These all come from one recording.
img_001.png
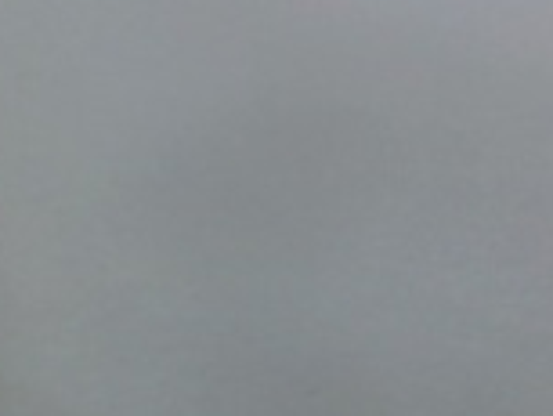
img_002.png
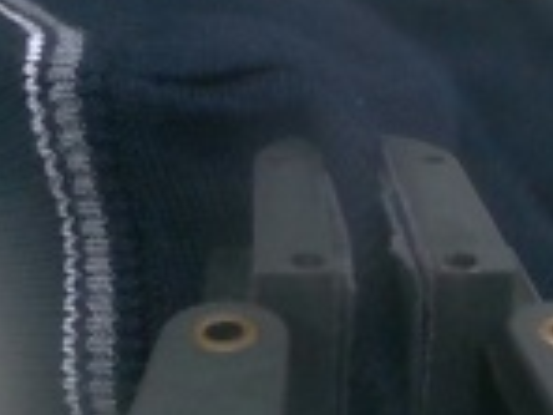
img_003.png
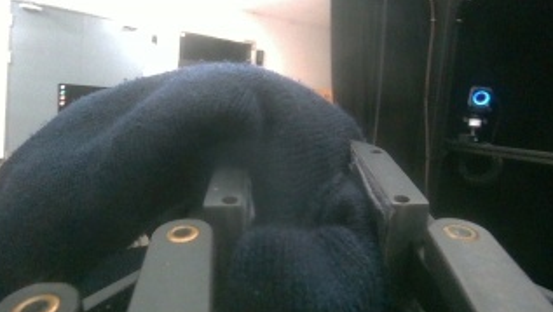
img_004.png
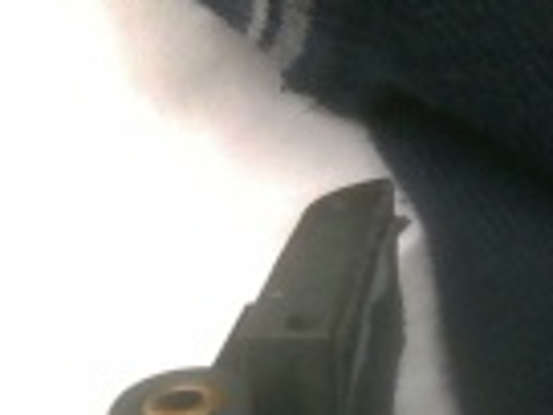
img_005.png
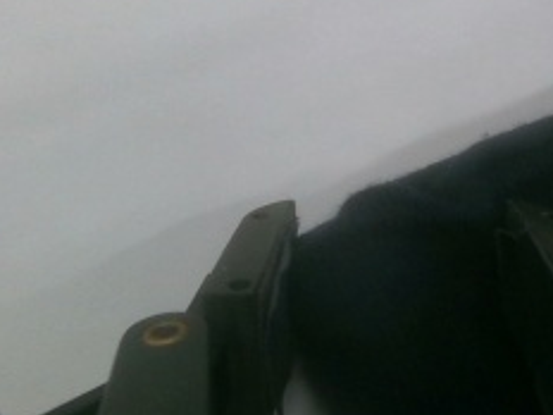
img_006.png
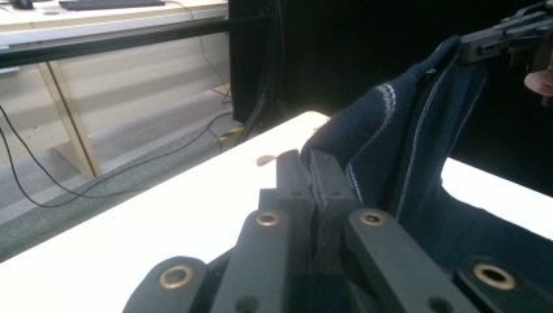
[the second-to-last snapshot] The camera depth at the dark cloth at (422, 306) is 0.09 m.
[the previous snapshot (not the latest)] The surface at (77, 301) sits 0.11 m from the camera.
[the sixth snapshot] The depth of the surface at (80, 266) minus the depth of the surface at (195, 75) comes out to -1.32 m.
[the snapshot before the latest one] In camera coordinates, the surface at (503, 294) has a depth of 0.09 m.
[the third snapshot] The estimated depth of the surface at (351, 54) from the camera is 2.17 m.
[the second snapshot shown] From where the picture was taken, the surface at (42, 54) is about 0.13 m away.
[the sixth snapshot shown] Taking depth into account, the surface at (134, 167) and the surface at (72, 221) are 0.40 m apart.
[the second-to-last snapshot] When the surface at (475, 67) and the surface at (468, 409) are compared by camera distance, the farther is the surface at (475, 67).
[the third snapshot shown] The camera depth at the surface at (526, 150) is 1.34 m.
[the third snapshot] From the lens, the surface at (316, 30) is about 5.50 m away.
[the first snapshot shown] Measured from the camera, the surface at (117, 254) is 0.21 m away.
